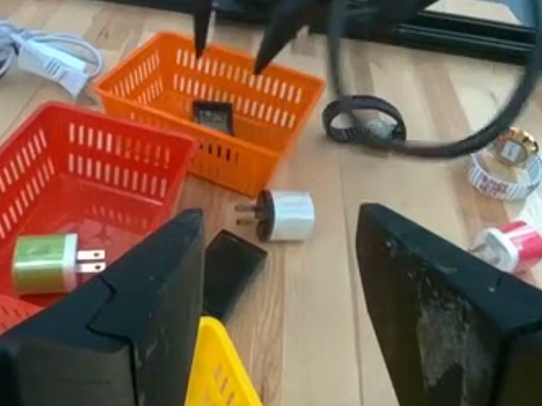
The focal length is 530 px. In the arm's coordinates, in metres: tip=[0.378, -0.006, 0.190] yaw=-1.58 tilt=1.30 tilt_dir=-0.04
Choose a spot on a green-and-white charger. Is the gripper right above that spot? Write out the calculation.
Green-and-white charger: pixel (48, 266)
Going straight down, the gripper lands: below the picture
Error right in the picture: about -0.099 m
Error up in the picture: about 0.122 m
Picture right, in the arm's axes = (cos(yaw), sin(yaw)) = (cos(-1.58), sin(-1.58)) = (-0.009, -1.000)
Picture up, in the arm's axes = (-sin(yaw), cos(yaw)) = (1.000, -0.009)
Move = error right * picture right + error up * picture up = -0.099 * (-0.009, -1.000) + 0.122 * (1.000, -0.009) = (0.123, 0.098) m
Goal = tip + move = (0.378, -0.006) + (0.123, 0.098) = (0.501, 0.092) m
Length of the move = sqrt(0.123^2 + 0.098^2) = 0.157 m
Lined up (within 0.02 m)? 0.157 >= 0.02, so no
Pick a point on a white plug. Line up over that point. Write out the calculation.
White plug: pixel (283, 216)
Going straight down, the gripper lands: below the picture
Error right in the picture: about 0.038 m
Error up in the picture: about 0.179 m
Picture right, in the arm's axes = (cos(yaw), sin(yaw)) = (cos(-1.58), sin(-1.58)) = (-0.009, -1.000)
Picture up, in the arm's axes = (-sin(yaw), cos(yaw)) = (1.000, -0.009)
Move = error right * picture right + error up * picture up = 0.038 * (-0.009, -1.000) + 0.179 * (1.000, -0.009) = (0.179, -0.040) m
Goal = tip + move = (0.378, -0.006) + (0.179, -0.040) = (0.557, -0.046) m
Length of the move = sqrt(0.179^2 + (-0.040)^2) = 0.183 m
Lined up before the move (within 0.02 m)? 0.183 >= 0.02, so no
